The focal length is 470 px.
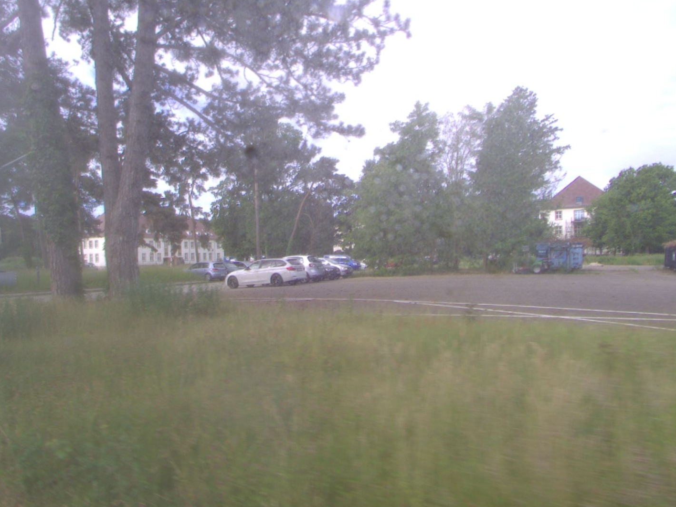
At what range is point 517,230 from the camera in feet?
101

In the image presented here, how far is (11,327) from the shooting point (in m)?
7.16

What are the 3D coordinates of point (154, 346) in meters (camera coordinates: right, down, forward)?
(-2.42, 1.18, 5.99)

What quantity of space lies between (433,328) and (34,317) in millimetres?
7655

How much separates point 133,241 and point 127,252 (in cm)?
32

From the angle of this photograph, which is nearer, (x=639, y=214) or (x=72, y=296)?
(x=72, y=296)

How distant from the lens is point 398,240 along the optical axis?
27976 millimetres

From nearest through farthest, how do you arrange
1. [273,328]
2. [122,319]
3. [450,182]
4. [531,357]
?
[531,357] < [273,328] < [122,319] < [450,182]

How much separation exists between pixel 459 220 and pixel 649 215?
50.9 m

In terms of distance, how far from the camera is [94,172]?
6013 cm

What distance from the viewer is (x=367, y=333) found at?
21.8 feet

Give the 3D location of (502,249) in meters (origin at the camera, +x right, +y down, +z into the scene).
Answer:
(9.46, -0.17, 27.82)

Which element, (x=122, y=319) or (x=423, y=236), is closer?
(x=122, y=319)

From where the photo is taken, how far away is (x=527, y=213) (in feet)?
86.7

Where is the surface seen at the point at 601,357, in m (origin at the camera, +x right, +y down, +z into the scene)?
(2.46, 0.94, 4.55)

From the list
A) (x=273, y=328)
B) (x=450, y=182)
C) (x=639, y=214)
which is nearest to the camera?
(x=273, y=328)

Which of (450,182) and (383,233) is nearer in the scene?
(383,233)

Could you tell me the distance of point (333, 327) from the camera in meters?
7.16

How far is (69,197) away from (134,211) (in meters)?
1.51

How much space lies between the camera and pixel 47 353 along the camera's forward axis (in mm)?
5640

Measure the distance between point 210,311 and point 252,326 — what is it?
103 inches

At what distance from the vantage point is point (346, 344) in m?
5.70

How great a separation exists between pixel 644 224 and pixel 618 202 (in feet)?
16.4
